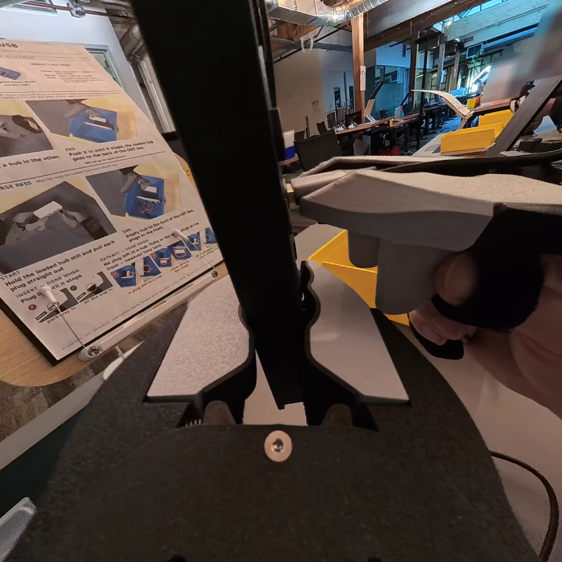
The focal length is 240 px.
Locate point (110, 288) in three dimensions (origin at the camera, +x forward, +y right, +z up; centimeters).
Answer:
(31.8, -23.0, -1.0)

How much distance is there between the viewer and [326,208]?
7.9 cm

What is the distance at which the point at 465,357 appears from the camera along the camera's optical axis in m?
0.331

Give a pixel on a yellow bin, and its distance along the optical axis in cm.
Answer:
(343, 267), 41.0 cm

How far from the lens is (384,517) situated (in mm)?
41

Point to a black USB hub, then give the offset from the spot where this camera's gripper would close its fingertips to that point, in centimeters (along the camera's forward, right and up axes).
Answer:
[231, 152], offset (-9.0, -1.0, 2.1)

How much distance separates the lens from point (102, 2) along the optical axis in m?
2.641

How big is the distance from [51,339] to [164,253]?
6.64 inches

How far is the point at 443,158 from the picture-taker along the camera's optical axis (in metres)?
0.107

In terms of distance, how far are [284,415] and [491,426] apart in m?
0.232

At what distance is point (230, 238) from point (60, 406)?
55.1 cm

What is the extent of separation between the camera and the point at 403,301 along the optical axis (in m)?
0.099

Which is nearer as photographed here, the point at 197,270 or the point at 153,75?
the point at 197,270

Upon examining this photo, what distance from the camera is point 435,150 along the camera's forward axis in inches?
68.79

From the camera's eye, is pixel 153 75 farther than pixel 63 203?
Yes

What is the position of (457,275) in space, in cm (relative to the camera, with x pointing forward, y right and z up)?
(8.3, 6.2, 0.2)

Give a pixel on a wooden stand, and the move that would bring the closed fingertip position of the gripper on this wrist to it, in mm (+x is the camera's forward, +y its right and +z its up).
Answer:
(29, 364), offset (121, -282, -103)

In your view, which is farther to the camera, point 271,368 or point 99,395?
point 271,368

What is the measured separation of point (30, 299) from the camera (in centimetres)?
27.0

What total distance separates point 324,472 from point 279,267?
5.0 cm
